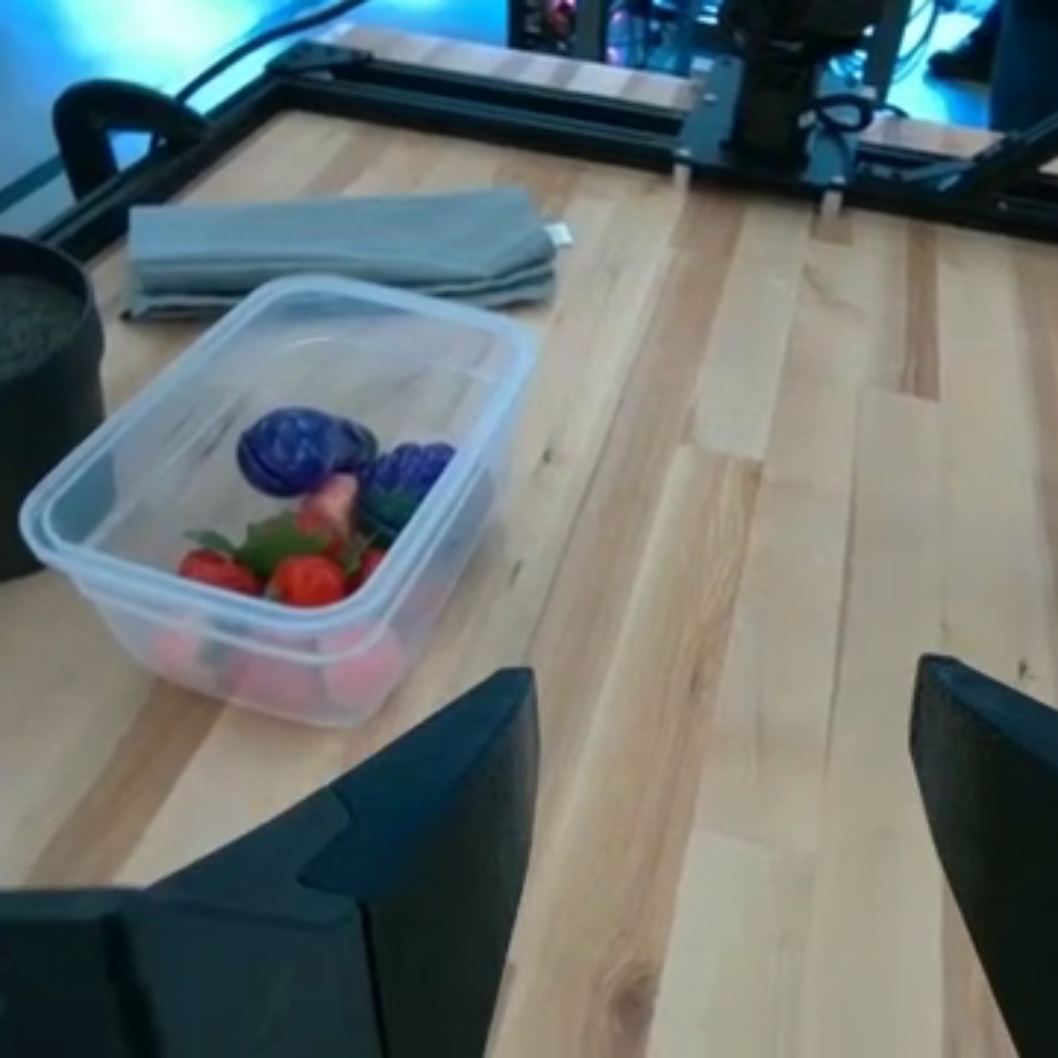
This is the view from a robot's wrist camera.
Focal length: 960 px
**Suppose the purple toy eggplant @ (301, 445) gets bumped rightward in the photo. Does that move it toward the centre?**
yes

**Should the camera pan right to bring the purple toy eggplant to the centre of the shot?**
no

